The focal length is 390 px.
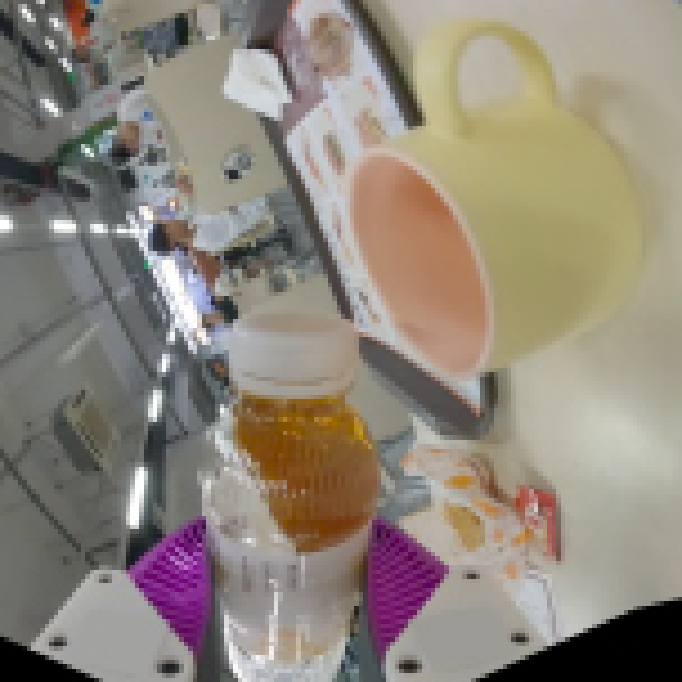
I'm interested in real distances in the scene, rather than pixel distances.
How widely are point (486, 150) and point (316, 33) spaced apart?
0.239m

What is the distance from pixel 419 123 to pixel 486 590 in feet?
0.760

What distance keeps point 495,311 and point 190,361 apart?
323.82 inches

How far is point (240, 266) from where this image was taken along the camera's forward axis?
454.9cm

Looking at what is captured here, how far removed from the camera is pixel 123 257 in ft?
22.795

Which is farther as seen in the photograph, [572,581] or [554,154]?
[572,581]

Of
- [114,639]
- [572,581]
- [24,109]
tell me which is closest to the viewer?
[114,639]

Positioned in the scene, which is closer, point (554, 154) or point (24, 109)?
point (554, 154)

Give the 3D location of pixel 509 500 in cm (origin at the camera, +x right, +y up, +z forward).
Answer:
(15.8, -14.0, 31.2)

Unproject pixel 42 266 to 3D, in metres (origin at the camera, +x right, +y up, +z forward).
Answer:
(-4.827, 1.336, 5.001)

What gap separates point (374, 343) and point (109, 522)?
17.060 ft

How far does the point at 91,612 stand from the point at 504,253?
0.448 ft

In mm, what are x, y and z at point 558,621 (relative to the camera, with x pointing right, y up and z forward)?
(237, -272, 267)

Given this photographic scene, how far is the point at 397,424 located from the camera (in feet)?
2.573

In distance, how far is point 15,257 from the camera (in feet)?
13.804

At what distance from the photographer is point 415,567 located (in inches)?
3.86

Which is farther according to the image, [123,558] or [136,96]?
[123,558]

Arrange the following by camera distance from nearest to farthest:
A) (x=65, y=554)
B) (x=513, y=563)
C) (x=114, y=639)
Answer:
(x=114, y=639)
(x=513, y=563)
(x=65, y=554)

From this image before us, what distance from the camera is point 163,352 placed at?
24.605 feet

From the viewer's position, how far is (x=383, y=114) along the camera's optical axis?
23.1 cm

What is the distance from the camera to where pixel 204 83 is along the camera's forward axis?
546 mm

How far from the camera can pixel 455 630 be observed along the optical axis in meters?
0.068
